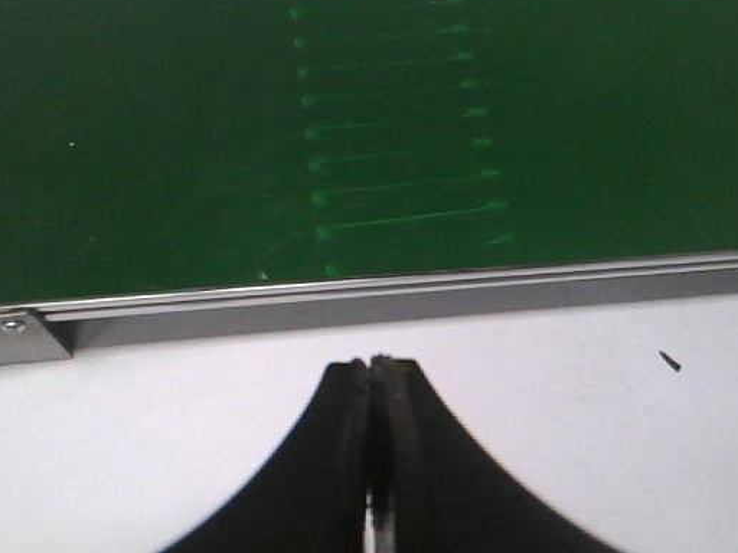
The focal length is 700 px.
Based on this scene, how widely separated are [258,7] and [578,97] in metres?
0.15

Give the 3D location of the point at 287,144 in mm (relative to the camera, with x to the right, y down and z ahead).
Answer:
(-33, -54, 285)

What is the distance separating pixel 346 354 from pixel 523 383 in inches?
3.40

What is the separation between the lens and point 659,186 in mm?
308

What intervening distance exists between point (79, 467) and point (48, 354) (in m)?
0.05

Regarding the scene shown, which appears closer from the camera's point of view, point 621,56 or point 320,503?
point 320,503

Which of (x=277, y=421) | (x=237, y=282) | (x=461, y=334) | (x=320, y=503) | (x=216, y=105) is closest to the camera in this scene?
(x=320, y=503)

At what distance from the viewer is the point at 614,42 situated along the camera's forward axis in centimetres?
32.9

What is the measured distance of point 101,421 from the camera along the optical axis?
305mm

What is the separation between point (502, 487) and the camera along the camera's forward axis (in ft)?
0.26

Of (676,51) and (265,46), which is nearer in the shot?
(265,46)

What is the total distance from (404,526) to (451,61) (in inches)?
10.36

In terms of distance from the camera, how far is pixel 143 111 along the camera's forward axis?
11.00 inches

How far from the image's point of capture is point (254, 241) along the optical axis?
26.9 centimetres

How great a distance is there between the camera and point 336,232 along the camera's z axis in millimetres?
276

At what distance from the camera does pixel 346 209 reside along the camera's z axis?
0.918 feet

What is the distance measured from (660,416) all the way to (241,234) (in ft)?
0.73

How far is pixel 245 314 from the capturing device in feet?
1.09

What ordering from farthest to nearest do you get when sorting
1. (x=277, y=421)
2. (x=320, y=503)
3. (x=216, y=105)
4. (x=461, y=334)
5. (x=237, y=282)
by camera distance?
(x=461, y=334) → (x=277, y=421) → (x=216, y=105) → (x=237, y=282) → (x=320, y=503)

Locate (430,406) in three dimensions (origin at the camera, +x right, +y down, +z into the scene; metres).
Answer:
(0.008, 0.018, 0.098)

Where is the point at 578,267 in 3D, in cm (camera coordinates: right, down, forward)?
(8.6, -0.4, 29.1)

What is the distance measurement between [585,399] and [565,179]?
0.11 metres

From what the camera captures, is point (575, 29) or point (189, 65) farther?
point (575, 29)
